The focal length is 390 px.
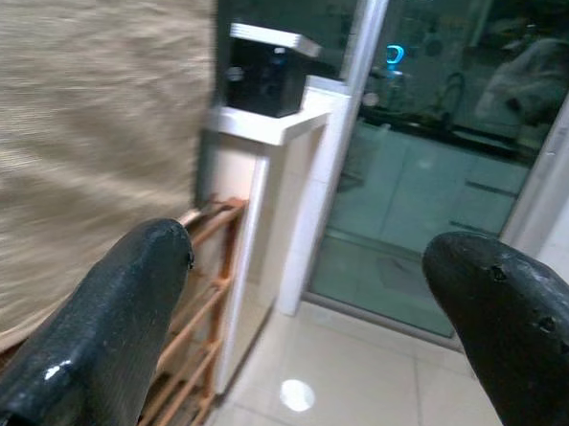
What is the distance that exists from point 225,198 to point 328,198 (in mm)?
571

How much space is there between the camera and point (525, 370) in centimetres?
6.8

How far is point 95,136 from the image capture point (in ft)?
1.188

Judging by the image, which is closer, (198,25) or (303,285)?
(198,25)

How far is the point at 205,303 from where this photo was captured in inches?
31.49

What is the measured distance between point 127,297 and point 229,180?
0.720m

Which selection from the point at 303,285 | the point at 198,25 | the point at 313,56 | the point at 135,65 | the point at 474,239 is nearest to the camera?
the point at 474,239

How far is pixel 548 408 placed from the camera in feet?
0.211

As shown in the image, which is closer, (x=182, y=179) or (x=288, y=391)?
(x=182, y=179)

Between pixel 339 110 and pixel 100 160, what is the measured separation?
2.864ft

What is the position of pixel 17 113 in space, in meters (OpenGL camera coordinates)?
(-0.205, 0.076, -0.283)

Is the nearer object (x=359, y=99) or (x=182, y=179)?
(x=182, y=179)

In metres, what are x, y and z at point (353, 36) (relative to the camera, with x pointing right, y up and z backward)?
(0.197, 0.503, -1.070)

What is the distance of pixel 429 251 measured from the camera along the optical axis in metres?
0.097

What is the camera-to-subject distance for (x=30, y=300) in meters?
0.338

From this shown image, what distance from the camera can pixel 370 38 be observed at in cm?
106.8

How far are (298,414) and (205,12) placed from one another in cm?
99.2

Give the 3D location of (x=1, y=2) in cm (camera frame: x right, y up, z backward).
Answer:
(-19.3, 14.4, -25.2)

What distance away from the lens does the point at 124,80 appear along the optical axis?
37.6 centimetres

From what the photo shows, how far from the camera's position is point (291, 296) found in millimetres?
1368

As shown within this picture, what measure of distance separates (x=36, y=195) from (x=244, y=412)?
0.890m

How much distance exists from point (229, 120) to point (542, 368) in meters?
0.708

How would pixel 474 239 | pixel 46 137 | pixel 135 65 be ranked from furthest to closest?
pixel 135 65, pixel 46 137, pixel 474 239
